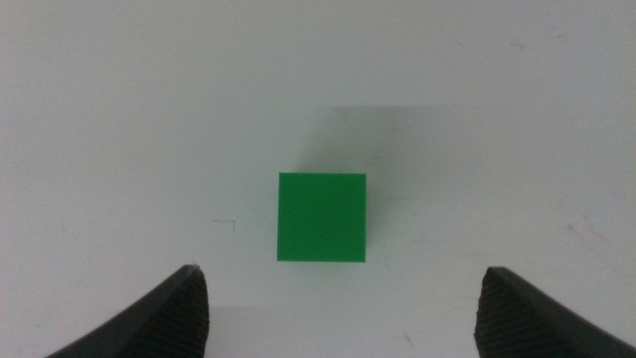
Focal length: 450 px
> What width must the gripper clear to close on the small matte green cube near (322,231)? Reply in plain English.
Side to side, the width of the small matte green cube near (322,231) is about 4.9 cm.
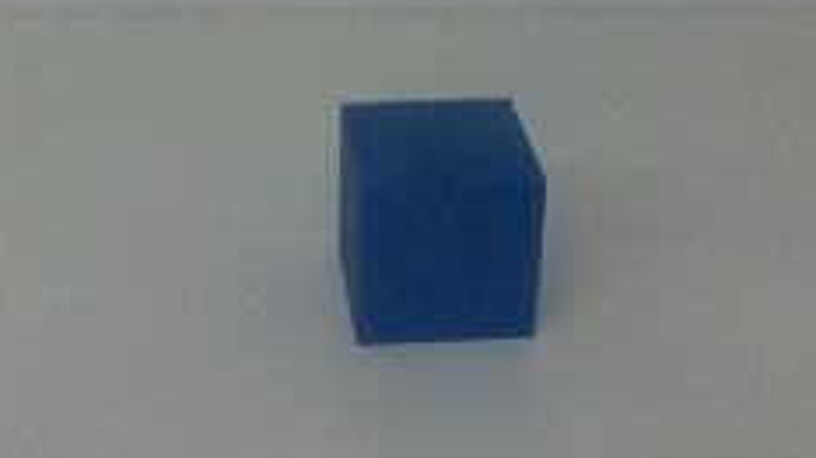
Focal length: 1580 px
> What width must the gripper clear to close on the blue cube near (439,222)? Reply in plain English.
Side to side, the width of the blue cube near (439,222) is about 5.4 cm.
